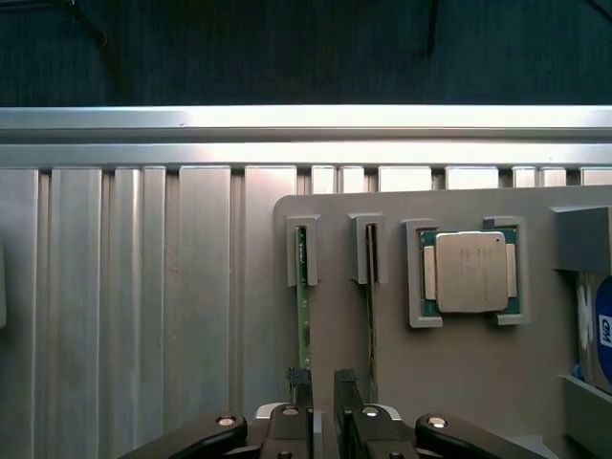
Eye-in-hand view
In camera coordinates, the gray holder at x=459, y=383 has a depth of 21 cm.
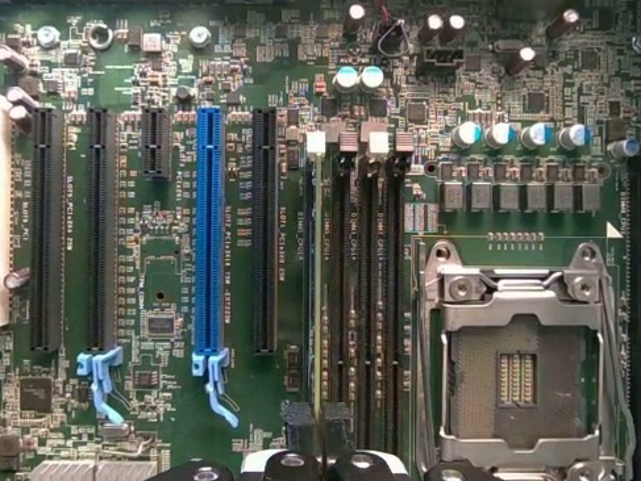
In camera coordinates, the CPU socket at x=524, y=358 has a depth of 20 cm.
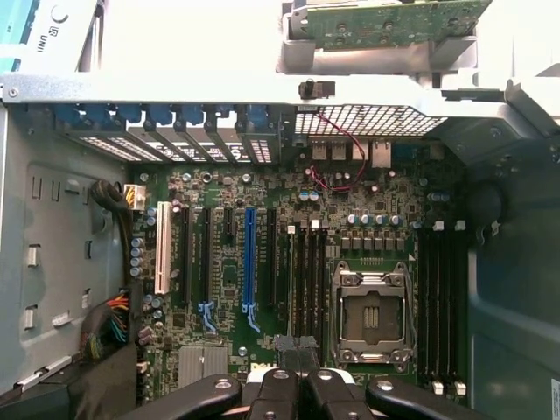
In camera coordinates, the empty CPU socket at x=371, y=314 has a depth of 33 cm.
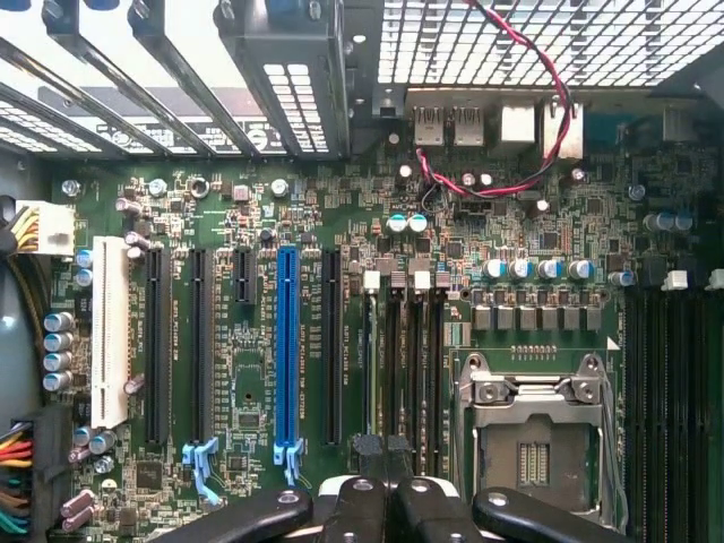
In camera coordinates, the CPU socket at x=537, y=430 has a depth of 21 cm.
